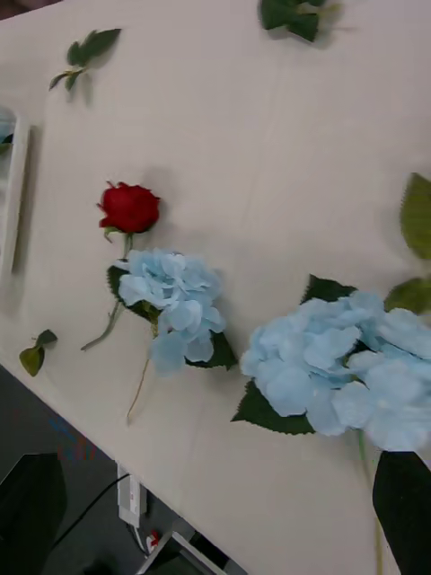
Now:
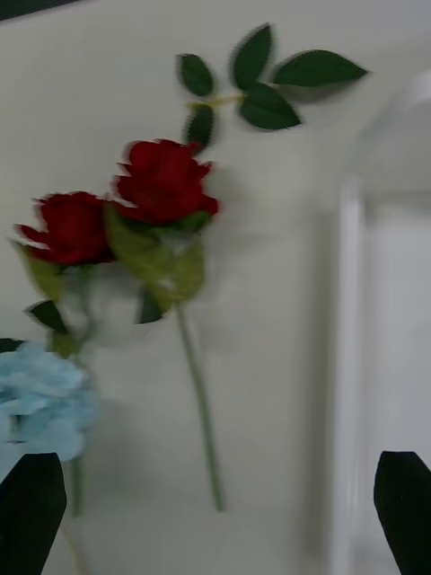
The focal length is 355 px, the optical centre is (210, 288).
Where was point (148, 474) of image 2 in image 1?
out of view
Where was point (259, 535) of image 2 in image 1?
out of view
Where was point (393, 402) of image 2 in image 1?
out of view
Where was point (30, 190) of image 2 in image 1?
[400, 116]
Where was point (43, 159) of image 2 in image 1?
out of view
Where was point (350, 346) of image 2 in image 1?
out of view
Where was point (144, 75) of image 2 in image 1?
out of view
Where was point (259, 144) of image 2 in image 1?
out of view
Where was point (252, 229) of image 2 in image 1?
out of view
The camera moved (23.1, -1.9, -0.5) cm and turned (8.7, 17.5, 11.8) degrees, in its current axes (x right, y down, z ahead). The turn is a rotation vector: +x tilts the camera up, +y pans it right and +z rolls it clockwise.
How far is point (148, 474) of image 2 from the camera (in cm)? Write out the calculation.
Match in image 1: out of view, so can't triangulate
Estimated depth ≈ 32.8 cm
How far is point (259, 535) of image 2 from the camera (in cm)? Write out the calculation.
Match in image 1: out of view, so can't triangulate
Estimated depth ≈ 29.6 cm
